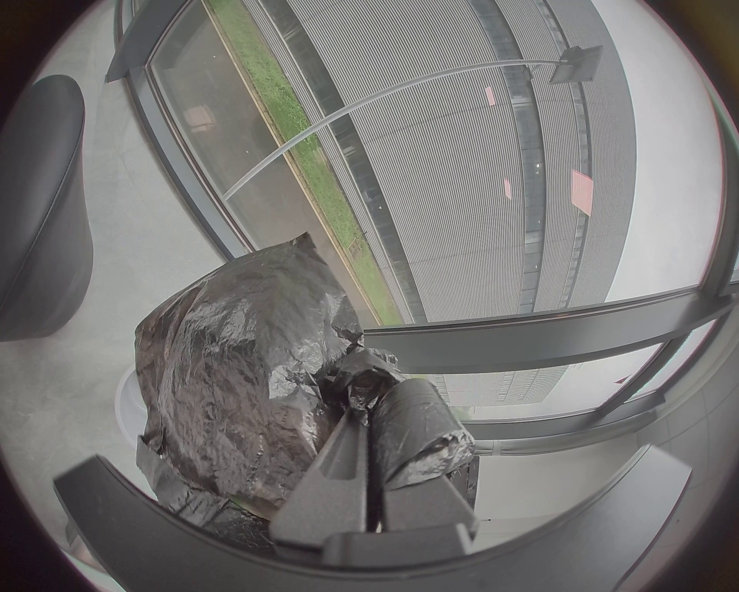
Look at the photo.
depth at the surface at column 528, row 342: 20.3 inches.
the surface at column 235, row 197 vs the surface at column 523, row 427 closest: The surface at column 235, row 197.
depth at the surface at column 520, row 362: 19.5 inches.
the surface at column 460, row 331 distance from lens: 26.1 inches.
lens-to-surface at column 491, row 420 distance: 53.6 inches.
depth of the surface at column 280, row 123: 15.1 inches.
